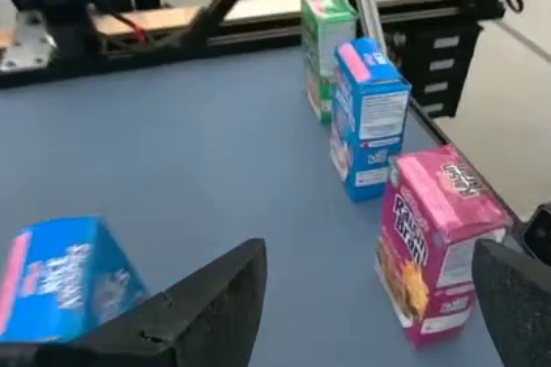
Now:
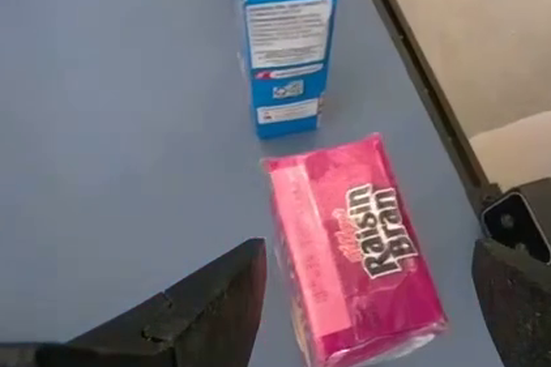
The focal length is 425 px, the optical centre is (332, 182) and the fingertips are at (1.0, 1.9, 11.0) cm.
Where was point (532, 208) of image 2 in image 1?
out of view
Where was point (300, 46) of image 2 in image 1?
[388, 123]
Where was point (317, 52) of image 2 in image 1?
[397, 128]
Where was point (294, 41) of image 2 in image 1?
[385, 119]
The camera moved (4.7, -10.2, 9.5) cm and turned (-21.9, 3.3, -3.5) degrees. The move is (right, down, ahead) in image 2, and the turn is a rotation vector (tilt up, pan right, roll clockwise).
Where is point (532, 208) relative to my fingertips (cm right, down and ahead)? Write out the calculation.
In image 1: out of view, so can't triangulate
Depth by eye: about 22.2 cm
Right of the camera = (x - centre x) * depth / focal length = (532 - 332) * 22.2 / 425 = 10.4 cm
Down from the camera = (y - centre y) * depth / focal length = (208 - 182) * 22.2 / 425 = 1.4 cm
Offset = (right, down, depth) - fingertips = (10.4, 1.4, 22.2) - (1.0, 1.9, 11.0) = (9.4, -0.5, 11.2) cm
Between the fingers? no
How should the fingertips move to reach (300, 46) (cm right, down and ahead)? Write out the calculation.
In image 1: (388, 123)
Lens distortion: small
Without the rotation = (388, 123) rotated by (21.9, -3.3, 3.5) degrees = (378, -57)
Parallax in y = -57 - 46 = -103 px
Pixels from centre = -57 - 182 = -239 px
Depth = (focal length * move down - pixels from centre * move ahead) / parallax = (425 * (-10.2) - (-239) * 9.5) / (-103) = (-4335 - (-2270.5)) / (-103) = -2064.5 / (-103) = 20.0 cm
Right of the camera = (x - centre x) * depth / focal length = (300 - 332) * 20.0 / 425 = -1.5 cm
Down from the camera = (y - centre y) * depth / focal length = (46 - 182) * 20.0 / 425 = -6.4 cm
Offset = (right, down, depth) - fingertips = (-1.5, -6.4, 20.0) - (1.0, 1.9, 11.0) = (-2.5, -8.3, 9.0) cm
Between the fingers? no
